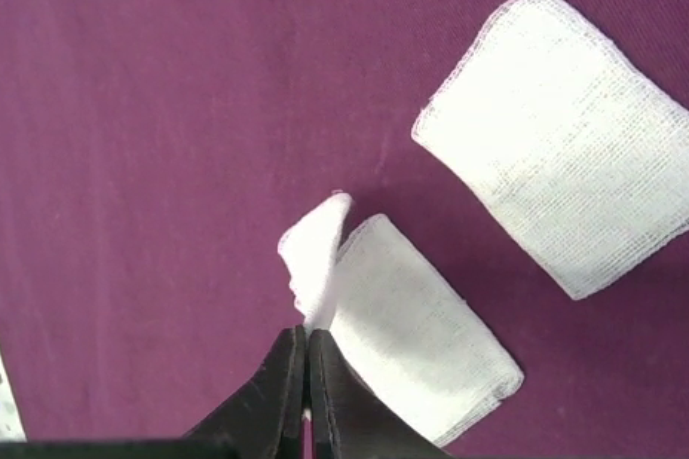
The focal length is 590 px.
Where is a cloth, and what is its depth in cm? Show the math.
Position in the image: (587, 161)
Opposite edges: (462, 58), (671, 238)
Apparent size = √((671 - 462)² + (238 - 58)²) = 276 px
Actual size ≈ 6.8 cm
Distance = focal length · actual size / apparent size = 590 · 6.8 / 276 = 14.5 cm
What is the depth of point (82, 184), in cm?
28.5
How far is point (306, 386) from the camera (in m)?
0.111
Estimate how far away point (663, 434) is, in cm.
15.0
